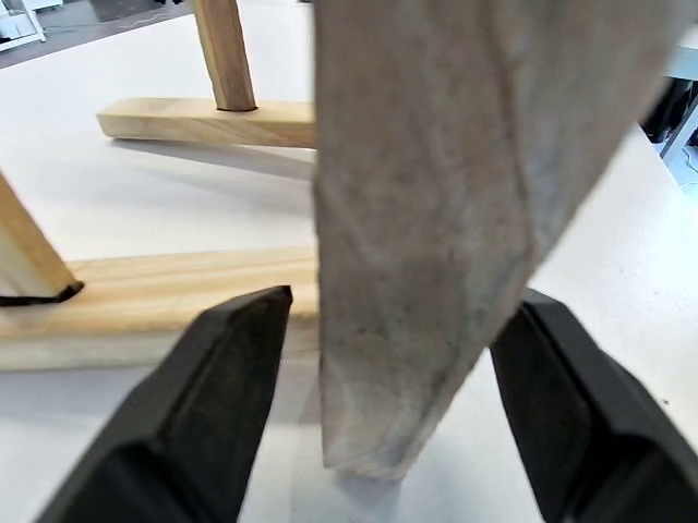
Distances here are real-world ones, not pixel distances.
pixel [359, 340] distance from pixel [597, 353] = 0.045 metres
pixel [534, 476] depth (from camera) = 0.067 metres
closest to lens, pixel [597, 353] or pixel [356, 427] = Pixel [597, 353]
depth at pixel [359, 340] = 0.072 metres
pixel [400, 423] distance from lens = 0.086 metres
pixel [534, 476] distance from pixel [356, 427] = 0.044 metres
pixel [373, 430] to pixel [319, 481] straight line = 0.035 metres
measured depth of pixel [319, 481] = 0.108 metres
